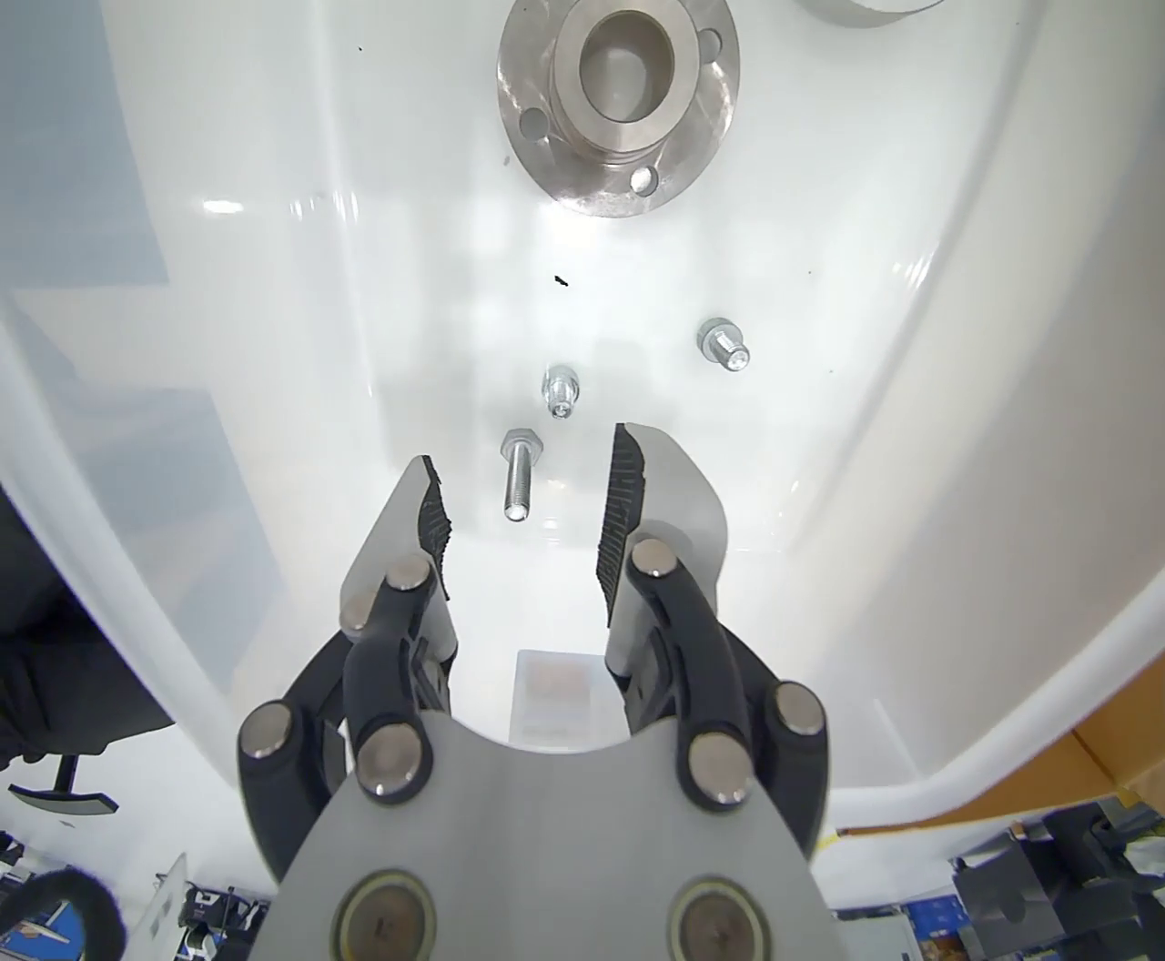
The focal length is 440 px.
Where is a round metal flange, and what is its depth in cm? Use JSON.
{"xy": [616, 98], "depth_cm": 9.0}
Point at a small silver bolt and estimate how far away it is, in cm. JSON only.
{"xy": [722, 341], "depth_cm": 12.7}
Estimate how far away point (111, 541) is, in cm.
6.5
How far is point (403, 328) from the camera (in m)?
0.138
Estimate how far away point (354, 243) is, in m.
0.124
